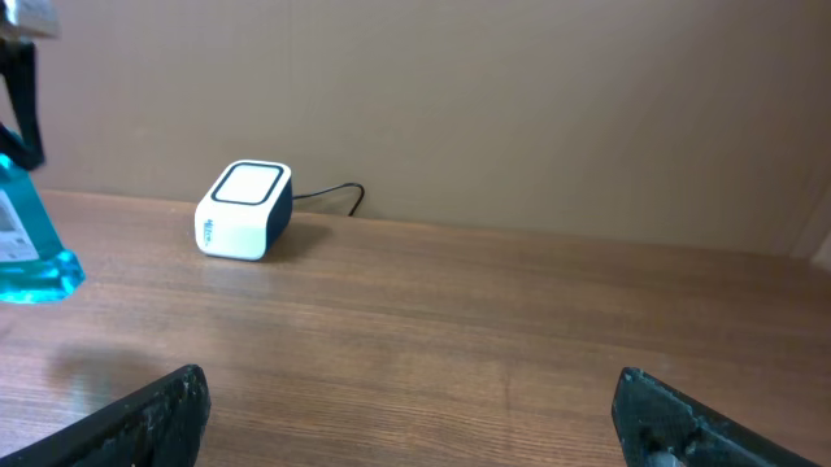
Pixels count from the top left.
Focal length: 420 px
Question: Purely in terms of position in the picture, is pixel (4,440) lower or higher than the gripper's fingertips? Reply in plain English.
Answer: Pixel (4,440) is lower in the picture.

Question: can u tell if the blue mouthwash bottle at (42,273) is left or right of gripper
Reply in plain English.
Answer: To center on the blue mouthwash bottle at (42,273), the arm must translate left.

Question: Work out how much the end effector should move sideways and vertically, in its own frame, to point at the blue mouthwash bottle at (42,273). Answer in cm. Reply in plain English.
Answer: In the gripper frame, pointing the fingers straight at the blue mouthwash bottle at (42,273) calls for a shift of 27.0 centimetres left and 8.2 centimetres down.

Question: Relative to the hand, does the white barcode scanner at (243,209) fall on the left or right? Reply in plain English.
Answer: With the gripper as reference, the white barcode scanner at (243,209) sits to the left.

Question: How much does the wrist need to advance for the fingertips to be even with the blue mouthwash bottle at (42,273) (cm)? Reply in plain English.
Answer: The remaining forward travel before the fingers are even with the blue mouthwash bottle at (42,273) is 19.0 centimetres.

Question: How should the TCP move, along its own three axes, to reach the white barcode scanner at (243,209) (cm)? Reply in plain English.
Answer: The hand-frame displacement from the fingertips to the white barcode scanner at (243,209) is 20.0 centimetres left, 11.0 centimetres down and 38.7 centimetres forward.

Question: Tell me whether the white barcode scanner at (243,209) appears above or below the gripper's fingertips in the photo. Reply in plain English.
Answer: The white barcode scanner at (243,209) appears above the gripper's fingertips in the photo.

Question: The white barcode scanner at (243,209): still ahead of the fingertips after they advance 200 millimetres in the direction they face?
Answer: Yep.

